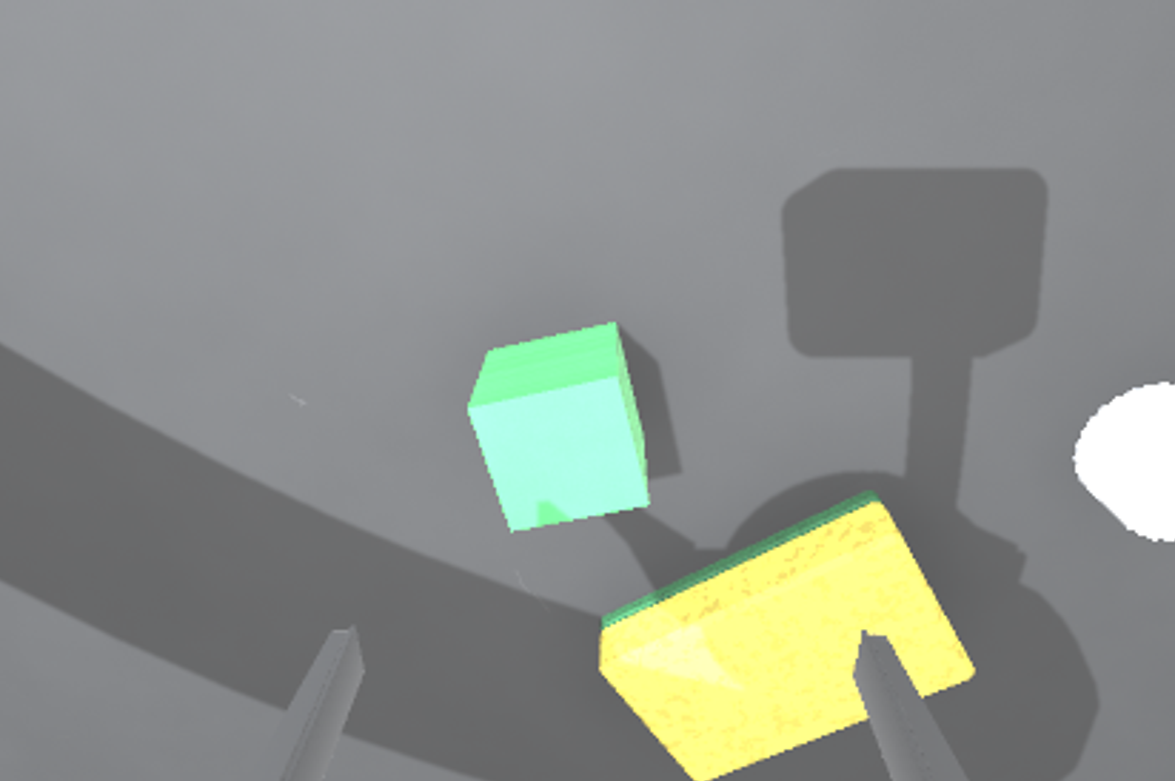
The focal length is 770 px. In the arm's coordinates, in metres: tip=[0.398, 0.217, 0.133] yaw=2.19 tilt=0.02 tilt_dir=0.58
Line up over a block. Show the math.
Block: at (560, 428)
Where the gripper would land: (607, 428)
Offset right in the image ≈ -0.011 m
Offset up in the image ≈ 0.000 m
Image right, in the arm's axes = (cos(yaw), sin(yaw)) = (cos(2.19), sin(2.19)) = (-0.580, 0.814)
Image up, in the arm's axes = (-sin(yaw), cos(yaw)) = (-0.814, -0.580)
Move = offset right × image right + offset up × image up = -0.011 × (-0.580, 0.814) + 0.000 × (-0.814, -0.580) = (0.006, -0.009) m
Goal = tip + move = (0.398, 0.217) + (0.006, -0.009) = (0.404, 0.208) m
Distance to move = √(0.006² + (-0.009)²) = 0.011 m
Lined up before moving (within 0.02 m)? 0.011 < 0.02, so yes
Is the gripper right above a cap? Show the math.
Cap: at (1173, 460)
Where the gripper would land: (607, 428)
Offset right in the image ≈ 0.159 m
Offset up in the image ≈ -0.018 m
Image right, in the arm's axes = (cos(yaw), sin(yaw)) = (cos(2.19), sin(2.19)) = (-0.580, 0.814)
Image up, in the arm's axes = (-sin(yaw), cos(yaw)) = (-0.814, -0.580)
Move = offset right × image right + offset up × image up = 0.159 × (-0.580, 0.814) + (-0.018) × (-0.814, -0.580) = (-0.078, 0.140) m
Goal = tip + move = (0.398, 0.217) + (-0.078, 0.140) = (0.320, 0.357) m
Distance to move = √((-0.078)² + 0.140²) = 0.160 m
Lined up (within 0.02 m)? 0.160 ≥ 0.02, so no
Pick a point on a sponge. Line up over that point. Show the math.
Sponge: at (777, 639)
Where the gripper would land: (607, 428)
Offset right in the image ≈ 0.055 m
Offset up in the image ≈ -0.082 m
Image right, in the arm's axes = (cos(yaw), sin(yaw)) = (cos(2.19), sin(2.19)) = (-0.580, 0.814)
Image up, in the arm's axes = (-sin(yaw), cos(yaw)) = (-0.814, -0.580)
Move = offset right × image right + offset up × image up = 0.055 × (-0.580, 0.814) + (-0.082) × (-0.814, -0.580) = (0.035, 0.092) m
Goal = tip + move = (0.398, 0.217) + (0.035, 0.092) = (0.433, 0.309) m
Distance to move = √(0.035² + 0.092²) = 0.098 m
Lined up before moving (within 0.02 m)? 0.098 ≥ 0.02, so no
